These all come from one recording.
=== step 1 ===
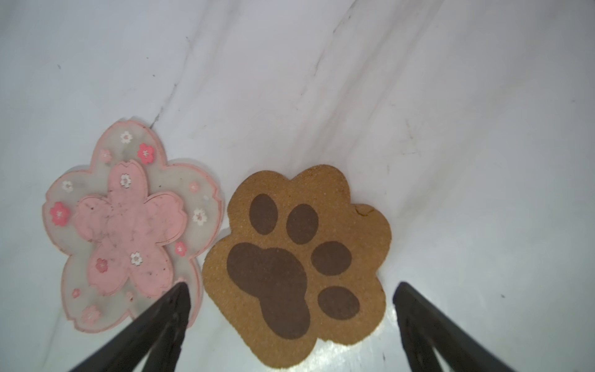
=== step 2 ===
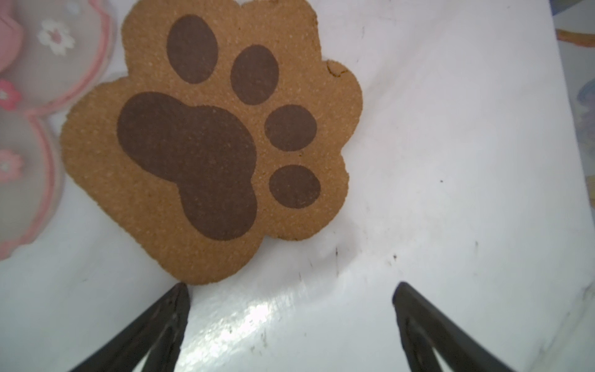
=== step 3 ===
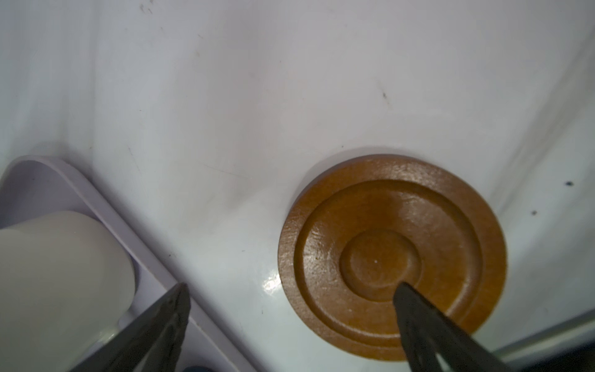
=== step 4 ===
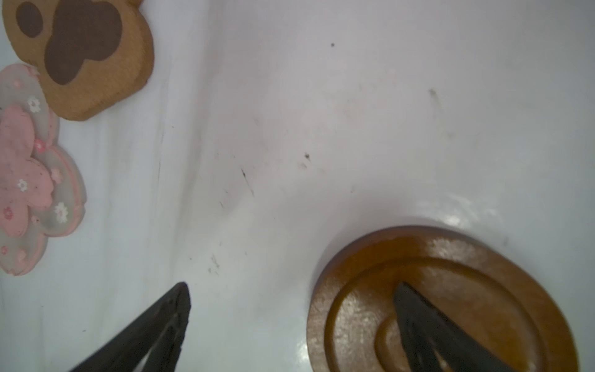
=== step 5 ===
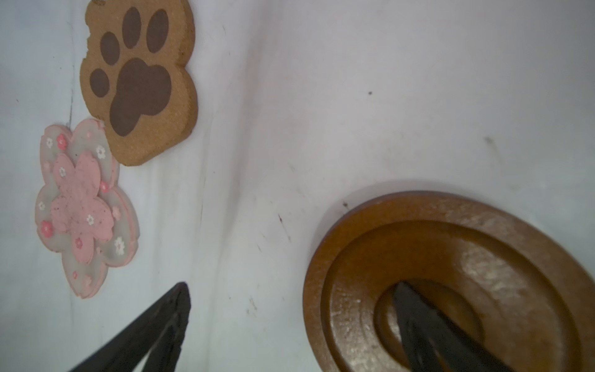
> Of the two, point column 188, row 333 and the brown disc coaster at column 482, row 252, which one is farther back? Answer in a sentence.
It would be point column 188, row 333.
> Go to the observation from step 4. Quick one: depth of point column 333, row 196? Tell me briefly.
10.8 cm, roughly.
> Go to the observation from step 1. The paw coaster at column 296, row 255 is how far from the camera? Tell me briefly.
13.8 cm, roughly.
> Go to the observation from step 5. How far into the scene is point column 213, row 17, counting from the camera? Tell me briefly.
Depth: 12.5 cm.
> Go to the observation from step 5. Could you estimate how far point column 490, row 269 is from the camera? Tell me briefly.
8.0 cm or so.
